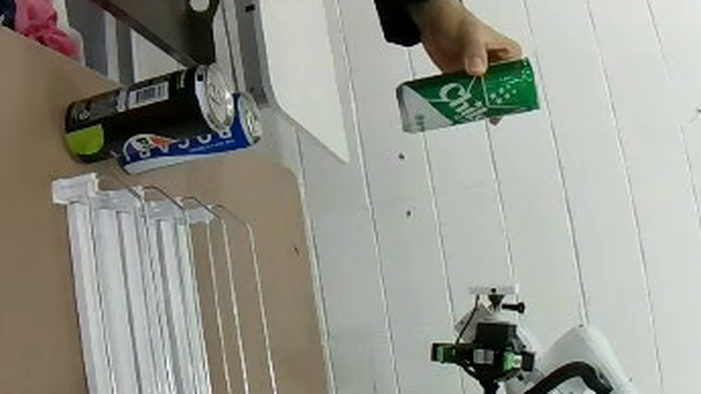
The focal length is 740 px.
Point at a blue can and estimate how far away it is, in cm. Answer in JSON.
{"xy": [139, 147], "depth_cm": 58.7}
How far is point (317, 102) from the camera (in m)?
1.509
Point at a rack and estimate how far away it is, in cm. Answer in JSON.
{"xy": [143, 240], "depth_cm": 67.4}
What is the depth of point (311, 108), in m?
1.452
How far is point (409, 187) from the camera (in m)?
2.156
